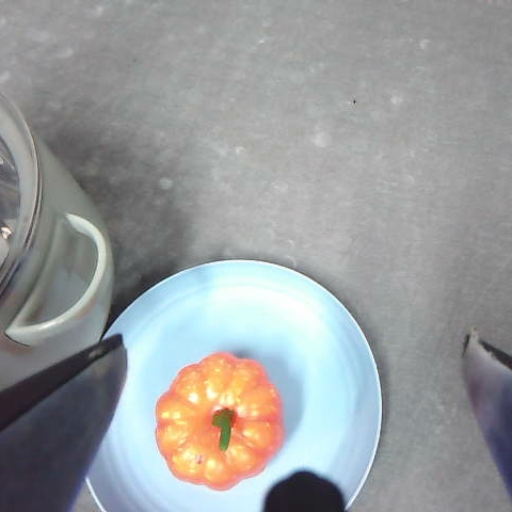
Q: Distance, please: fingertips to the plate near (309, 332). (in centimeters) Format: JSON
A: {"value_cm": 22.8}
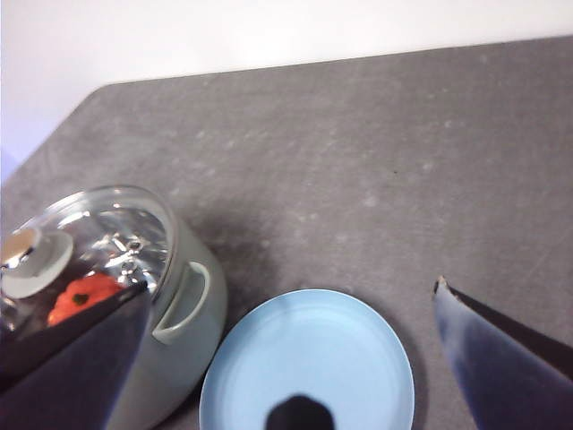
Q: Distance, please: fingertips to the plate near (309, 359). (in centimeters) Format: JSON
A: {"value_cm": 29.8}
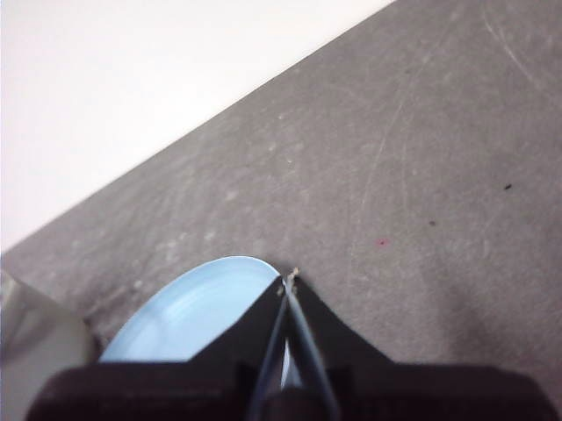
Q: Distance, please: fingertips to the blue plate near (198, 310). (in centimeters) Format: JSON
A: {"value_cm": 23.3}
